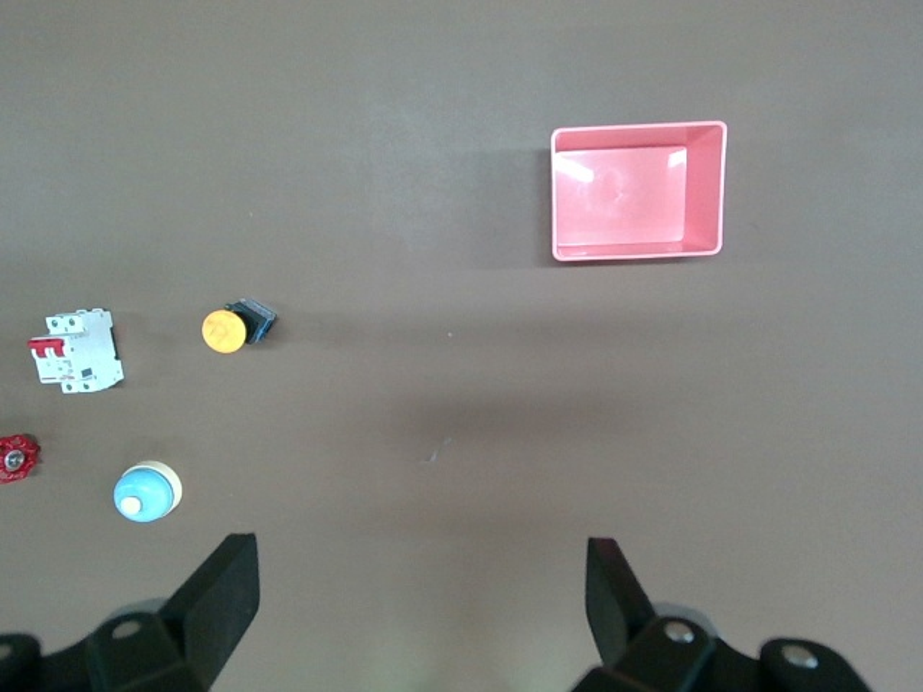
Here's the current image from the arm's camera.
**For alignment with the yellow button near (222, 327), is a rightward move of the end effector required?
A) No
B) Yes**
A)

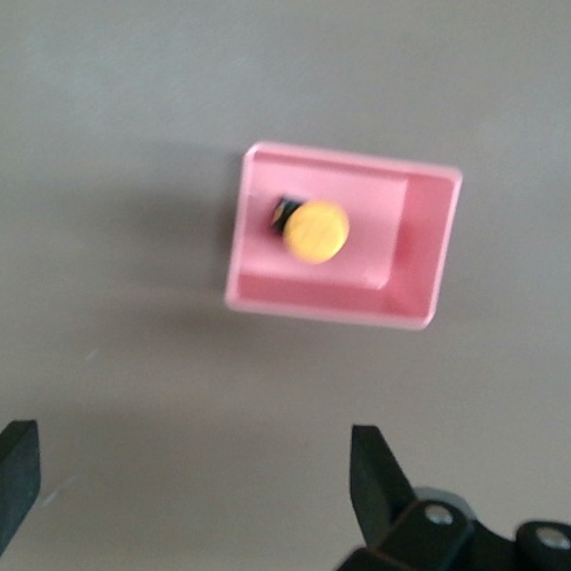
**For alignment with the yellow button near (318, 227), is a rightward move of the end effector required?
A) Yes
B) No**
A)

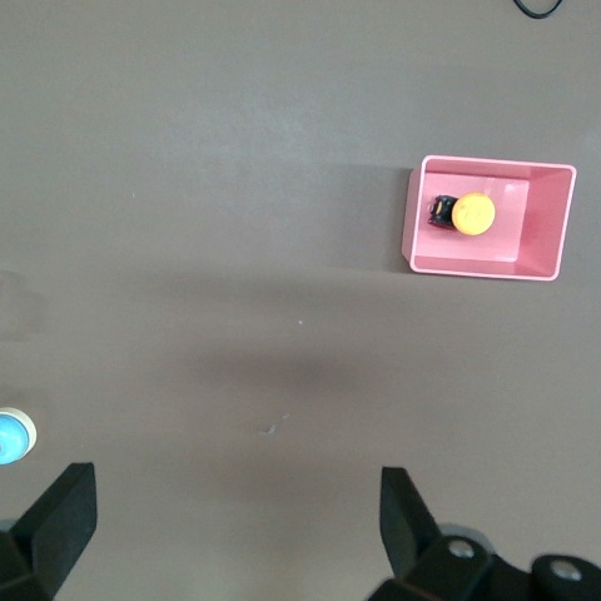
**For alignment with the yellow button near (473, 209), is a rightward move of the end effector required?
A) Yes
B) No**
A)

